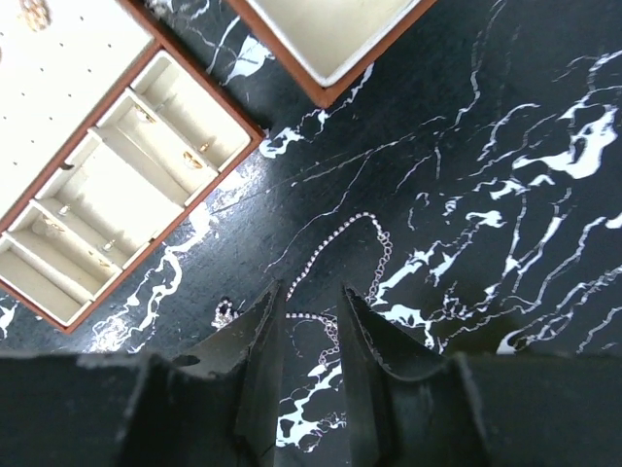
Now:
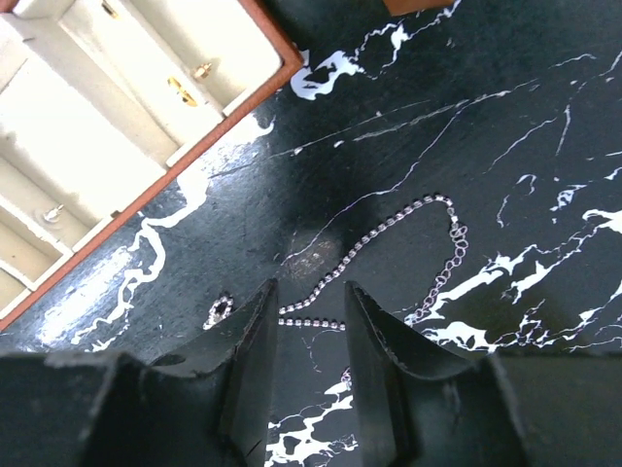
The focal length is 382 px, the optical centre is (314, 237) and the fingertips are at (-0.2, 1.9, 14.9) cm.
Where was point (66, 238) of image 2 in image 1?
[117, 262]
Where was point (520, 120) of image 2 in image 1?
[408, 158]
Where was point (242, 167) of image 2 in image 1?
[232, 205]
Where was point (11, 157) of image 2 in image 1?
[79, 211]
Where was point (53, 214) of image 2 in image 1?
[108, 246]
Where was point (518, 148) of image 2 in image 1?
[411, 176]
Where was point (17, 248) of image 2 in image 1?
[81, 275]
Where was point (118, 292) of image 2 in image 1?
[147, 304]
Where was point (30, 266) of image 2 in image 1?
[89, 285]
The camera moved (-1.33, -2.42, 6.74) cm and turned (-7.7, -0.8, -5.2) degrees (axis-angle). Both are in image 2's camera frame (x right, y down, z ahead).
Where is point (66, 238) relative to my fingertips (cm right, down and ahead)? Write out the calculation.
Match in image 1: (117, 262)
Lens distortion: small
Corrected for the turn = (117, 262) rotated by (7.7, 0.8, 5.2) degrees = (124, 193)
Shift in x = 124 − 66 = 58 px
Pixels from centre = 124 − 314 = -190 px
Depth = (focal length × move right − pixels from centre × move ahead) ÷ shift = (382 × (-1.33) − (-190) × 6.74) ÷ 58 = (-508.06 − (-1280.6)) ÷ 58 = 772.54 ÷ 58 = 13.3 cm
Right of the camera ≈ -8.8 cm
Down from the camera ≈ 0.0 cm
From the fingertips = (right, down, depth) − fingertips = (-8.8, 0.0, 13.3) − (-0.2, 1.9, 14.9) = (-8.6, -1.9, -1.6) cm
Between the fingers? no
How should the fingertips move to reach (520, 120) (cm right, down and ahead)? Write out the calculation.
Match in image 1: (408, 158)
Lens distortion: small
Corrected for the turn = (408, 158) rotated by (7.7, 0.8, 5.2) degrees = (427, 112)
Shift in x = 427 − 520 = -93 px
Pixels from centre = 427 − 314 = 113 px
Depth = (focal length × move right − pixels from centre × move ahead) ÷ shift = (382 × (-1.33) − 113 × 6.74) ÷ (-93) = (-508.06 − 761.62) ÷ (-93) = -1269.68 ÷ (-93) = 13.7 cm
Right of the camera ≈ 7.5 cm
Down from the camera ≈ -4.3 cm
From the fingertips = (right, down, depth) − fingertips = (7.5, -4.3, 13.7) − (-0.2, 1.9, 14.9) = (7.7, -6.2, -1.2) cm
Between the fingers? no
